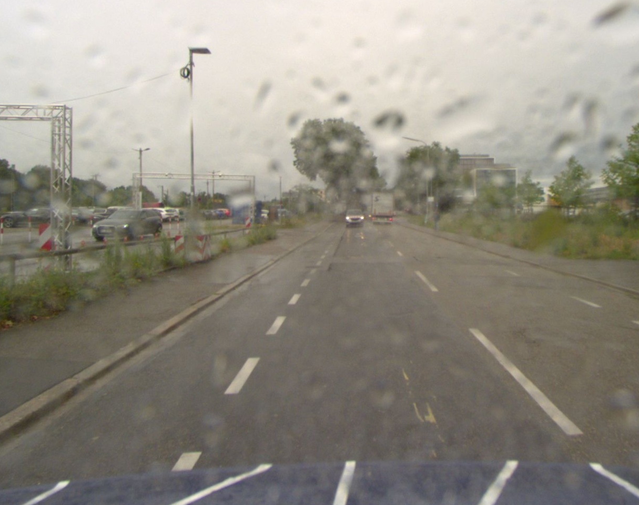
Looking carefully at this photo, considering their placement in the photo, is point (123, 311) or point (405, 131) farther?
point (405, 131)

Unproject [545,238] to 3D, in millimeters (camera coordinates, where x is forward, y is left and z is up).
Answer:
(18232, -8963, 551)

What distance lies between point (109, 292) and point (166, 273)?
4110 mm

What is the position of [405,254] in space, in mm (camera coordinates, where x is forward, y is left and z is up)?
(15720, -2912, -43)

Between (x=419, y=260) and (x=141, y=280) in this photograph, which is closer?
(x=141, y=280)

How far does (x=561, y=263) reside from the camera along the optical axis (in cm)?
1323

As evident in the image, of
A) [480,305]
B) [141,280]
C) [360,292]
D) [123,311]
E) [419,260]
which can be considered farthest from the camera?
[419,260]

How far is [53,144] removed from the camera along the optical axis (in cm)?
997

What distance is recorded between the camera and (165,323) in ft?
24.5

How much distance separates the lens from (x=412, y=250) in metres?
17.0

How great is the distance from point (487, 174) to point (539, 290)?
194ft

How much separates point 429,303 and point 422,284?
1800 mm

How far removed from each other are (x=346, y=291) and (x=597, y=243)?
12573 mm

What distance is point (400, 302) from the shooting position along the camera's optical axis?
7994 mm

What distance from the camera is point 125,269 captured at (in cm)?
1054

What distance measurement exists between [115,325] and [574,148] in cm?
3552

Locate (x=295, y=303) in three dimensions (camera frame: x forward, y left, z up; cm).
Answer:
(907, 40, -93)

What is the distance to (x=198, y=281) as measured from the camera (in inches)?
464

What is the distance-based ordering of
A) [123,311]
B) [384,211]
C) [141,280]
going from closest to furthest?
[123,311] < [141,280] < [384,211]

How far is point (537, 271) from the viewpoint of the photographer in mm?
11875

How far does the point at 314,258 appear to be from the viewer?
1713 cm

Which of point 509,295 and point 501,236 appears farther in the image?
point 501,236

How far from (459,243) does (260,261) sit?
909cm
